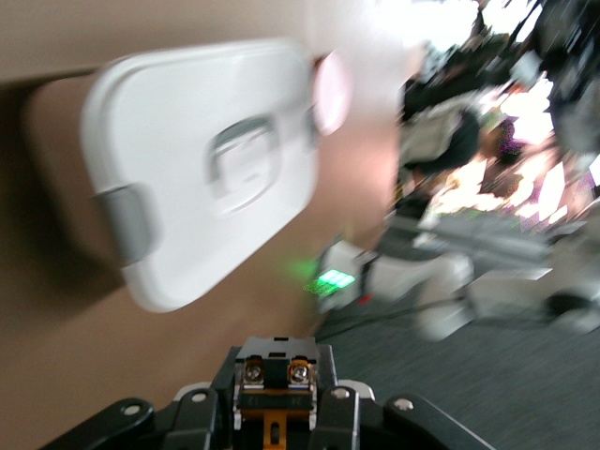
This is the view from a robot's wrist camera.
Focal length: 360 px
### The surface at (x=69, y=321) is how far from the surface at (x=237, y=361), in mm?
387 mm

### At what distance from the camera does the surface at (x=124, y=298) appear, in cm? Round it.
49 cm

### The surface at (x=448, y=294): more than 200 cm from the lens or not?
no

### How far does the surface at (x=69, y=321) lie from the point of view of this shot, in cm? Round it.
43 cm

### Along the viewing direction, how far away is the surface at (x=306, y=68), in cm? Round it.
49 cm

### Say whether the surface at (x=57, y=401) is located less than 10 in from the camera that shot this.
no

